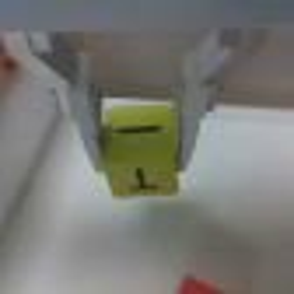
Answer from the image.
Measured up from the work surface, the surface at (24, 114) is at 4 cm.
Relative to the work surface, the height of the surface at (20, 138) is 3 cm.
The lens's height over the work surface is 21 cm.
